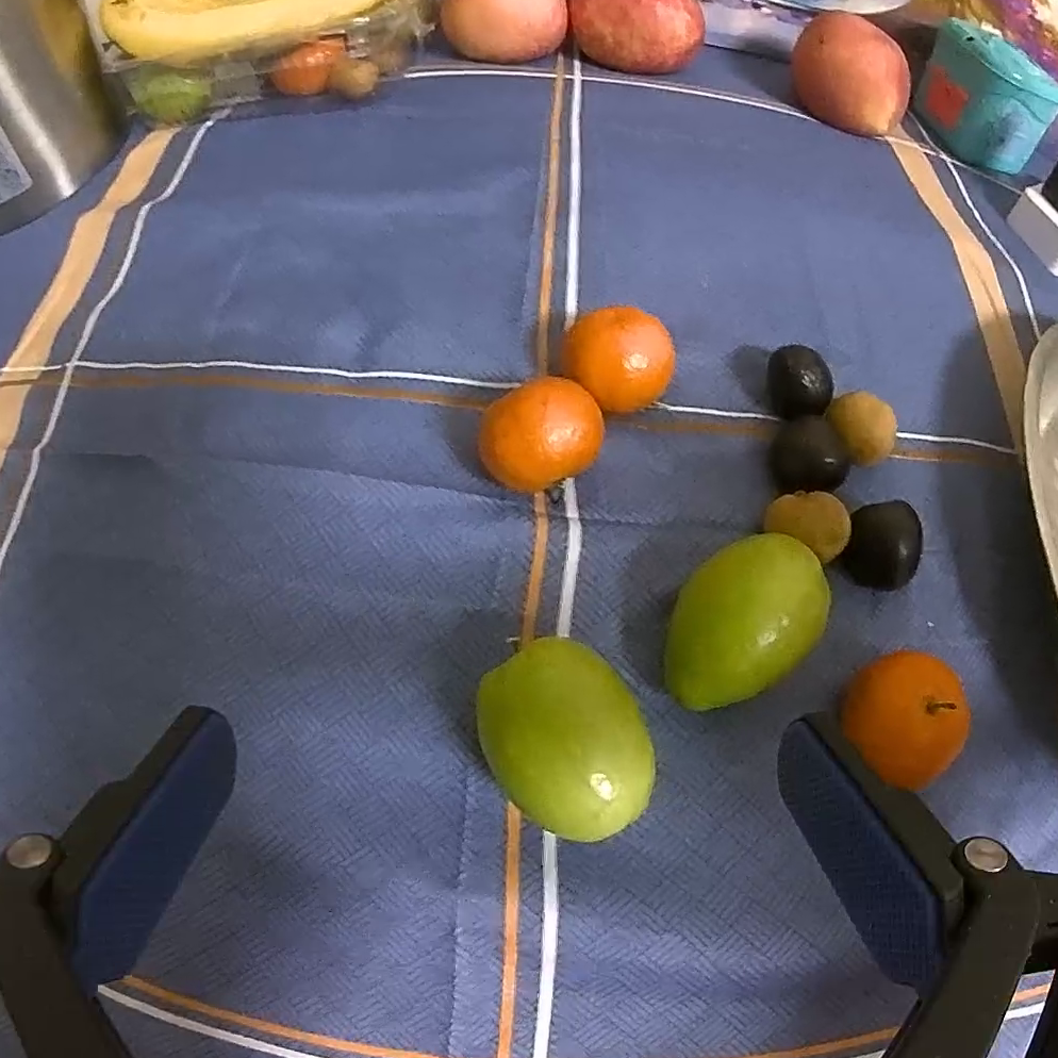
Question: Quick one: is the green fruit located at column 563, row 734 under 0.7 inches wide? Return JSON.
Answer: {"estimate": false}

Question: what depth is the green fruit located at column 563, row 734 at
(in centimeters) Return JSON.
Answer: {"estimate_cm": 14.0}

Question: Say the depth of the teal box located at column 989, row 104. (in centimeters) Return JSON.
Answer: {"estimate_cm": 25.6}

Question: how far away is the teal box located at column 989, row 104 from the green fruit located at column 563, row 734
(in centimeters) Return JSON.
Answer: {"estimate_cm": 43.6}

